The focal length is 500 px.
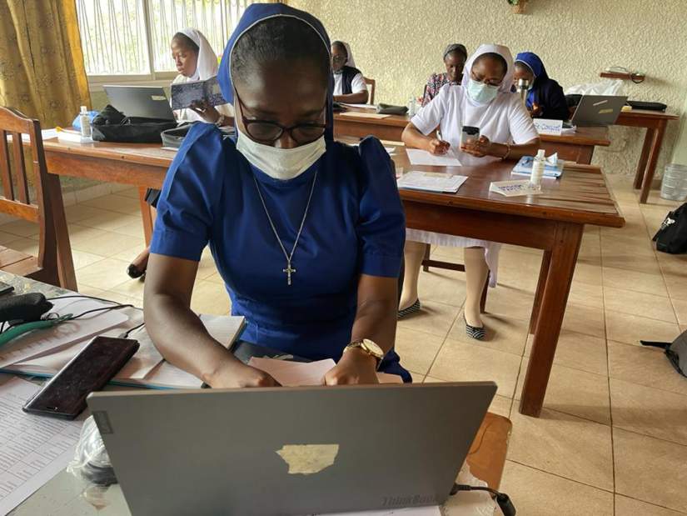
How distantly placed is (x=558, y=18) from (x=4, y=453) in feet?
20.4

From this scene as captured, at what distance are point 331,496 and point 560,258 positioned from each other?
1369 mm

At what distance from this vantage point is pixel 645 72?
17.5 feet

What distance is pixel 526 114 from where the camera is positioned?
2.47 metres

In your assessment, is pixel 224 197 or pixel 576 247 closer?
pixel 224 197

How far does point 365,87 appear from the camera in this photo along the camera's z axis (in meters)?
4.63

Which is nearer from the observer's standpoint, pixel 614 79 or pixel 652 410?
pixel 652 410

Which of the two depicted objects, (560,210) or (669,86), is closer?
(560,210)

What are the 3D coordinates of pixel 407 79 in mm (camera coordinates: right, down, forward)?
(797, -2216, 6246)

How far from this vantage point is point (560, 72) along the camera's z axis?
18.4 ft

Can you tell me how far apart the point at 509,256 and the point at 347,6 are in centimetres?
432

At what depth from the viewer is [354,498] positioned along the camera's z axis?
575 mm

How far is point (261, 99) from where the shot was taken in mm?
902

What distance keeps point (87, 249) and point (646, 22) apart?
5671 mm

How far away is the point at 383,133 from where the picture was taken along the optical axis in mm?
3623

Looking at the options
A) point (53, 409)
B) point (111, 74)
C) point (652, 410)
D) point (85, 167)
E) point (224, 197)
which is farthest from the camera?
point (111, 74)

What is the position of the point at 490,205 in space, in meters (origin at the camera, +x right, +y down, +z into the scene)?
(0.50, -0.18, 1.70)

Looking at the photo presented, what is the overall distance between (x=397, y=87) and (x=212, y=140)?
5.72 meters

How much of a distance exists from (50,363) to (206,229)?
0.35m

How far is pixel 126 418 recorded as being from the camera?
0.45m

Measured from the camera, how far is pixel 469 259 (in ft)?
7.83

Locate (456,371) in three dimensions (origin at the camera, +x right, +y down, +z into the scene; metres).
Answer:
(0.48, 0.48, 2.12)

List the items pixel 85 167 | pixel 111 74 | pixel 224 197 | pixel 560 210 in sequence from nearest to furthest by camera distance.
pixel 224 197, pixel 560 210, pixel 85 167, pixel 111 74
